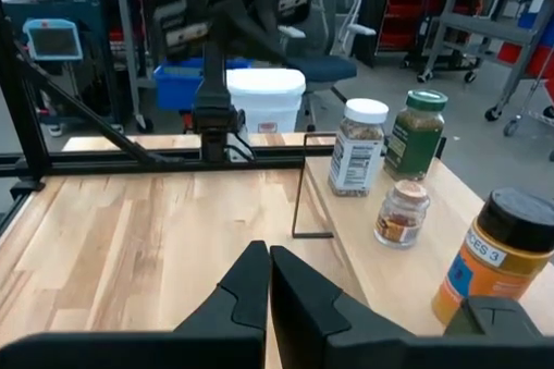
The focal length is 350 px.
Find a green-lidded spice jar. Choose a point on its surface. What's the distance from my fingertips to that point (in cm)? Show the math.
Where the fingertips would meet: pixel (269, 258), depth ≈ 10.9 cm
Green-lidded spice jar: pixel (419, 125), depth ≈ 41.7 cm
Ahead = object depth - fingertip depth = 41.7 - 10.9 = 30.8 cm
Right of the fingertips ≈ 20.8 cm
Down from the fingertips ≈ -10.5 cm
Distance = √(ahead² + right² + down²) = √(30.8² + 20.8² + (-10.5)²) = 38.6 cm
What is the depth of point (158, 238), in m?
0.583
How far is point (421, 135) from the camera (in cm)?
42.1
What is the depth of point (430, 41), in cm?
398.2
